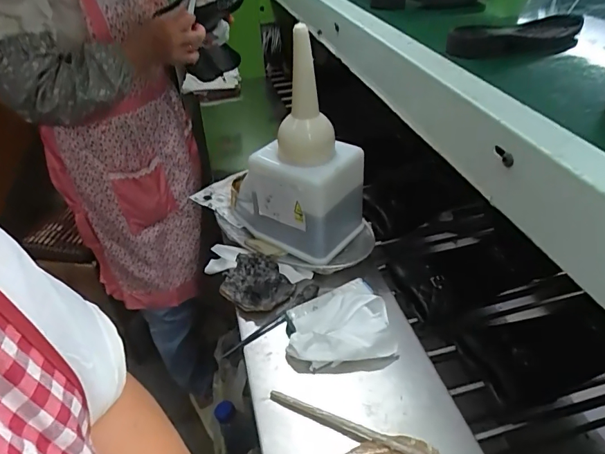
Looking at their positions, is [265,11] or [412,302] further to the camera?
[265,11]

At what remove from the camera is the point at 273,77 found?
1436 millimetres

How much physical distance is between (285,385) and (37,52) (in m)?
0.696

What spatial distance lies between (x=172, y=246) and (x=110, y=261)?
15.1 cm

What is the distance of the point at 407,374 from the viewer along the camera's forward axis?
1.970 ft

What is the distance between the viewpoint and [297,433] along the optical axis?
53.4cm

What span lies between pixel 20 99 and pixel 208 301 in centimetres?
74.3

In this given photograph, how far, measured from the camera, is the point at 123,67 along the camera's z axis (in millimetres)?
808

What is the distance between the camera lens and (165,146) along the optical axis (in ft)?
3.426

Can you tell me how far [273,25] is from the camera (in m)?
1.435

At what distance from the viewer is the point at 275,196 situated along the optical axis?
2.381 ft

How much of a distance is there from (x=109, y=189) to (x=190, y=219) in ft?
0.737

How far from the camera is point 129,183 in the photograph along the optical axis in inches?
38.89

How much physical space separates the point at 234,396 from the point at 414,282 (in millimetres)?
502

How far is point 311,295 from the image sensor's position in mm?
675

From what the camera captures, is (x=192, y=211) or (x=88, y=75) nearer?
(x=88, y=75)

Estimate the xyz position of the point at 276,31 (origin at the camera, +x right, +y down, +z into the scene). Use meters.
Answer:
(-0.083, -0.628, 1.439)

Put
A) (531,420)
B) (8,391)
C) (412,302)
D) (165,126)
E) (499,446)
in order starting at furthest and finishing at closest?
(165,126), (499,446), (412,302), (531,420), (8,391)

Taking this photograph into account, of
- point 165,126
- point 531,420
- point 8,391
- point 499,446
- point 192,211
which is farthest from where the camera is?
point 192,211

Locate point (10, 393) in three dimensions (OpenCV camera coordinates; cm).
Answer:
(-12.6, 7.2, 19.4)

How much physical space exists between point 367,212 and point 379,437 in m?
0.469

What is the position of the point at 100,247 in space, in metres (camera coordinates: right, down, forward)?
(-0.489, 0.049, 1.082)

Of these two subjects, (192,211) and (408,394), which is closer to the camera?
(408,394)
